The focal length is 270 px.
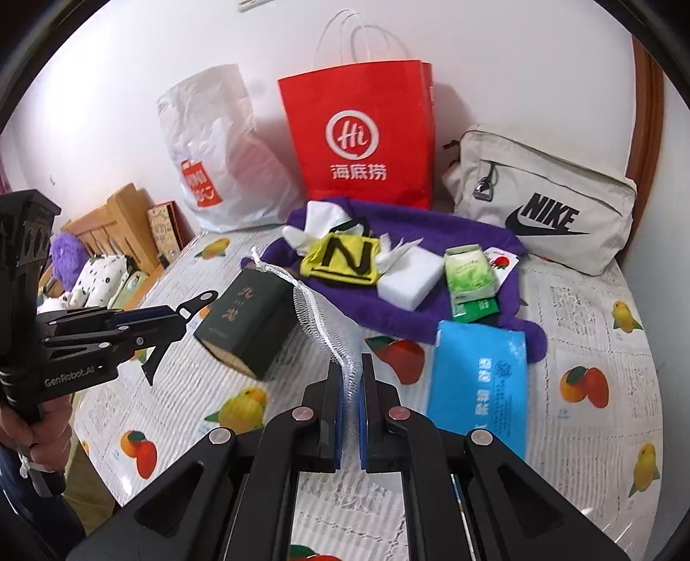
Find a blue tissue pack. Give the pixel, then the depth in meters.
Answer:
[477, 380], 0.185 meters

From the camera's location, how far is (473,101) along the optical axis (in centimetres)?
35.2

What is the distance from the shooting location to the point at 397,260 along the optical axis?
0.325 metres

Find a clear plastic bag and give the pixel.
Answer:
(321,319)

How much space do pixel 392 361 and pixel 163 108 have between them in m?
0.527

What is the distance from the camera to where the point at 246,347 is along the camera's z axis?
0.797 ft

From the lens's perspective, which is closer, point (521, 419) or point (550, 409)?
point (521, 419)

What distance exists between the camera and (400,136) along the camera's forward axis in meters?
0.336

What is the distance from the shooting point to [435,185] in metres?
0.472

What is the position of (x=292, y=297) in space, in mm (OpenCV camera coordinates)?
(-67, 5, 302)

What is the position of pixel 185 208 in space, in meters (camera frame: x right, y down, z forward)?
(-0.546, -0.283, 0.725)

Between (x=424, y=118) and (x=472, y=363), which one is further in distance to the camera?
(x=424, y=118)

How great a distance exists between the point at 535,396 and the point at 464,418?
119 millimetres

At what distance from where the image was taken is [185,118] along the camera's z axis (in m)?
0.299

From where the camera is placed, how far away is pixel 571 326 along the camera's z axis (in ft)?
0.835

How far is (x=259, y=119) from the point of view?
473 mm

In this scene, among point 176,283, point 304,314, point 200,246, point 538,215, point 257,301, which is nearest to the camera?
point 304,314

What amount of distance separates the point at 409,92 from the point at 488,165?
0.162m

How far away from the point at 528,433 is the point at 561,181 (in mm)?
342
